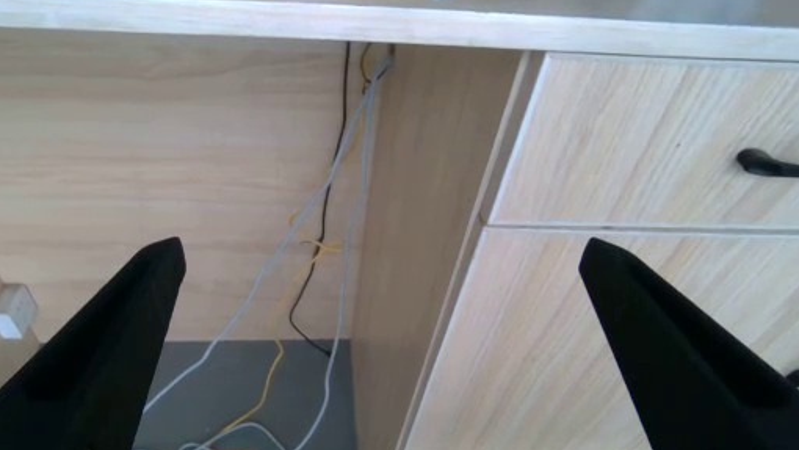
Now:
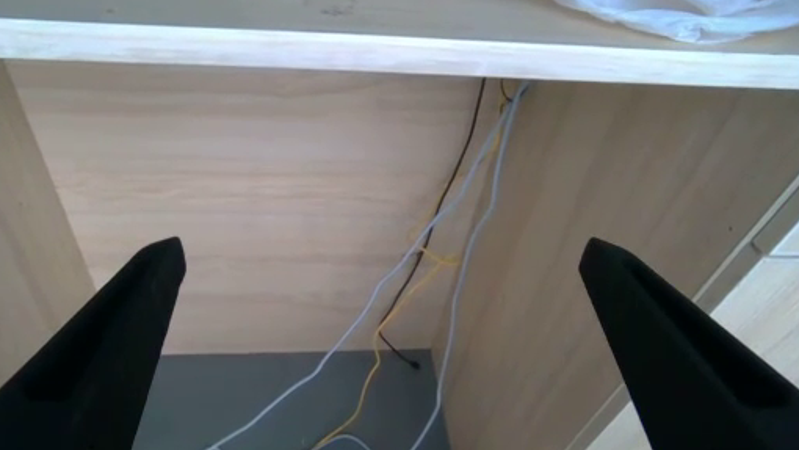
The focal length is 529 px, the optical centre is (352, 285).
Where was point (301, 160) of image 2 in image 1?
[180, 145]
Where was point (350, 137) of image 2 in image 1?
[224, 121]
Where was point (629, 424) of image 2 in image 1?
[441, 407]
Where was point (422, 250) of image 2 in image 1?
[319, 237]
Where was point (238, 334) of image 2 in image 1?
hidden
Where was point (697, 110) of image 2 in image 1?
[458, 81]
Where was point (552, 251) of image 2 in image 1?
[397, 234]
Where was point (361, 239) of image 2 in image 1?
[256, 225]
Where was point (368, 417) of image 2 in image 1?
[275, 406]
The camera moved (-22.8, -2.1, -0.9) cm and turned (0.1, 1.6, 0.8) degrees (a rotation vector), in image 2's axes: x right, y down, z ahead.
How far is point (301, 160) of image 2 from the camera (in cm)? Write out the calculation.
Same point in image 1: (180, 145)
Lens distortion: small
With the camera's turn undone = (180, 145) rotated by (-0.1, -1.6, -0.8) degrees = (162, 147)
Parallax in x = 162 - 301 = -139 px
Pixels from centre = 162 - 352 = -190 px
Depth = (focal length × move right - pixels from centre × move ahead) / parallax = (529 × (-22.8) - (-190) × (-0.9)) / (-139) = (-12061.2 - 171) / (-139) = -12232.2 / (-139) = 88.0 cm
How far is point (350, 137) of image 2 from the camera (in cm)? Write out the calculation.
Same point in image 1: (224, 121)
Lens distortion: small
With the camera's turn undone = (224, 121) rotated by (-0.1, -1.6, -0.8) degrees = (206, 123)
Parallax in x = 206 - 350 = -144 px
Pixels from centre = 206 - 352 = -146 px
Depth = (focal length × move right - pixels from centre × move ahead) / parallax = (529 × (-22.8) - (-146) × (-0.9)) / (-144) = (-12061.2 - 131.4) / (-144) = -12192.6 / (-144) = 84.7 cm
